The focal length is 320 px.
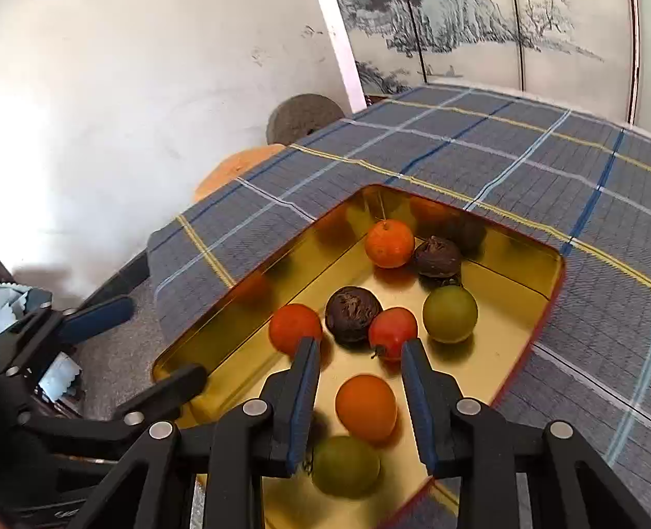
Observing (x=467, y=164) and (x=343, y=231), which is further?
(x=467, y=164)

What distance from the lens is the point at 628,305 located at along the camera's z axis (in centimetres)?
15.2

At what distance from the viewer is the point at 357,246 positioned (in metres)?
0.28

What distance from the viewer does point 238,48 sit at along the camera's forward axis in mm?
1280

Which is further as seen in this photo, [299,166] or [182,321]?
[299,166]

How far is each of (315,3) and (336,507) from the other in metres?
1.95

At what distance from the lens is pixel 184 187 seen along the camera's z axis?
152.1 centimetres

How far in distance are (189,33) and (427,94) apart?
50.49 inches

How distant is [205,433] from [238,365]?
6.63 inches

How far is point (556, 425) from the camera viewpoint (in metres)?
0.06

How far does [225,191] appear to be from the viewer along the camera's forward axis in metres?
0.47

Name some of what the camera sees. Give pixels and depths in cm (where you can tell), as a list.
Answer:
- gold tray (537, 321)
- small red fruit (393, 332): 18.4 cm
- orange (366, 406): 15.5 cm
- table (619, 204): 21.5 cm

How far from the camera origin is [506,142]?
0.34m

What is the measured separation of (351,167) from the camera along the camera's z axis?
1.294ft

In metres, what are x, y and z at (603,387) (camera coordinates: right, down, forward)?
(0.168, 0.077, 0.128)

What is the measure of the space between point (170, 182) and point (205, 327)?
1.51 metres

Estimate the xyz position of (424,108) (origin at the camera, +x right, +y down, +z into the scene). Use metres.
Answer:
(0.168, -0.275, 0.491)
